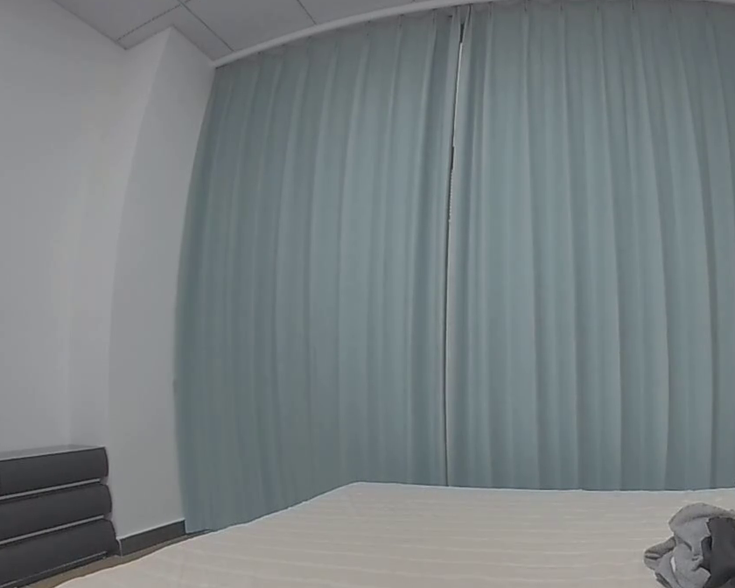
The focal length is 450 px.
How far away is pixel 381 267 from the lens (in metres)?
2.249

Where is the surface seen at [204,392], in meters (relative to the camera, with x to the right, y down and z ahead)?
(-0.934, 0.503, 2.605)

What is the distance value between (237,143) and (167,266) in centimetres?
80.7

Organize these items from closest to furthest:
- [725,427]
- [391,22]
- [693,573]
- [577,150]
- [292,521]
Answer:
[693,573]
[292,521]
[725,427]
[577,150]
[391,22]

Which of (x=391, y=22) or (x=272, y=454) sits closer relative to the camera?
(x=272, y=454)

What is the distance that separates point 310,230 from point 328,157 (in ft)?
1.319

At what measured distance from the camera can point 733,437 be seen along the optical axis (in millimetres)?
1390

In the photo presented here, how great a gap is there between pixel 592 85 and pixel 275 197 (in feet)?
5.623

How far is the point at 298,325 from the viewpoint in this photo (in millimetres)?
2390

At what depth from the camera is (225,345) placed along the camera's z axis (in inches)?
101.87

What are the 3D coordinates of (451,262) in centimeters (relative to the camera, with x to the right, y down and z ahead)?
(37.4, -15.2, 210.0)

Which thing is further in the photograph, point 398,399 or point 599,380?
point 398,399

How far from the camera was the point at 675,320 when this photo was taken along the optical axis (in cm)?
161.3

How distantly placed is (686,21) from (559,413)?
2162 millimetres

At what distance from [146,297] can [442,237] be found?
166.1 centimetres

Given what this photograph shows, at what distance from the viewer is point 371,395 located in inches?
84.07

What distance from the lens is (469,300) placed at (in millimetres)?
2023

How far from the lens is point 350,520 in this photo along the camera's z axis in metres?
1.164

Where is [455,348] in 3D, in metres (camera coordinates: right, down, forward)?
(0.382, 0.234, 2.002)

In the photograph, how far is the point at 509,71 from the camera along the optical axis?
7.308 ft

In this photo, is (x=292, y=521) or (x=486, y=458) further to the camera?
(x=486, y=458)

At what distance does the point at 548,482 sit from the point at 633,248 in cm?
109.9

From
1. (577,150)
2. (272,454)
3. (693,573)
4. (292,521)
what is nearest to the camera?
(693,573)
